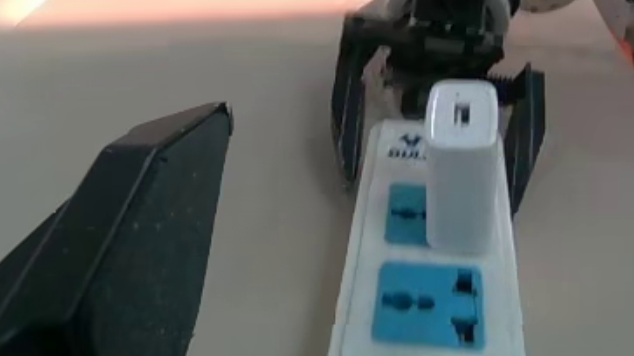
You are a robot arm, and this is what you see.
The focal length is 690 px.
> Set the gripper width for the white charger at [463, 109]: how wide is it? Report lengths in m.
0.022 m.
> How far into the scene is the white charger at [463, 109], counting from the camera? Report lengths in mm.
221 mm.
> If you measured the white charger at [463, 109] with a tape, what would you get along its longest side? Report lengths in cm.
5.6 cm.
